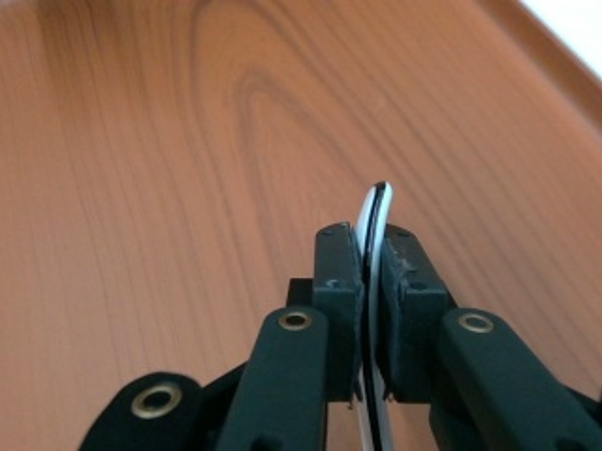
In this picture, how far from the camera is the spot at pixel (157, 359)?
13.8 cm
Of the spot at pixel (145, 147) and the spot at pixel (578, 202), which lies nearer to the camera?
The spot at pixel (578, 202)
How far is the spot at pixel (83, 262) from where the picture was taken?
15.8 cm
